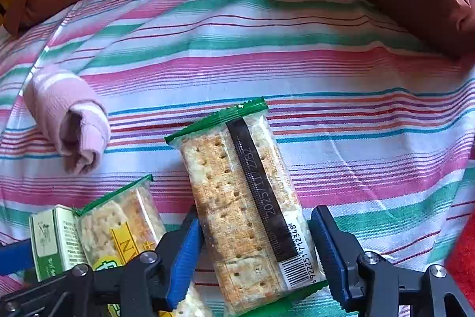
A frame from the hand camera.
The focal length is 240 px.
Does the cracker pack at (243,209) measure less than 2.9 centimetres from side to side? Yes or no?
no
